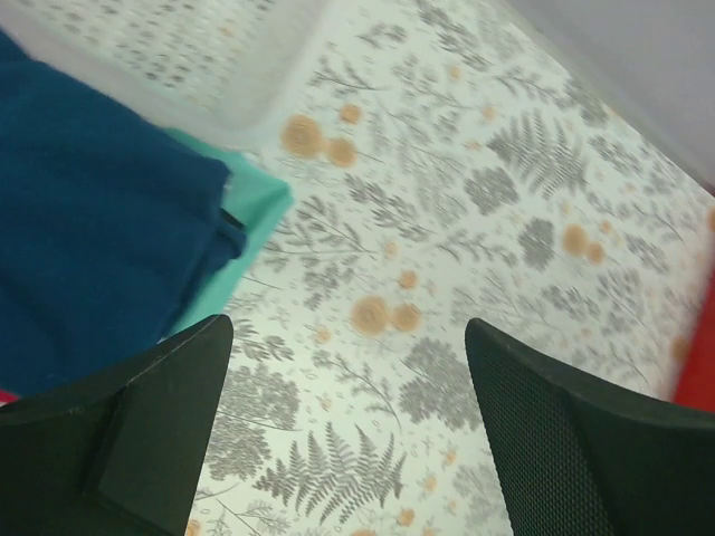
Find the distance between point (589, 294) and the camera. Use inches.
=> Roughly 21.6 inches.
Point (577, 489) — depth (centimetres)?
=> It's about 7.6 centimetres away.
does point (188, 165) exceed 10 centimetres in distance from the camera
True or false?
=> true
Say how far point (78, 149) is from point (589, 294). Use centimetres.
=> Looks like 55.8 centimetres.
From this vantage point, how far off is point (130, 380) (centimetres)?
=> I'd say 8.8 centimetres.
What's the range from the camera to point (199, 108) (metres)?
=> It's 0.364 metres away.
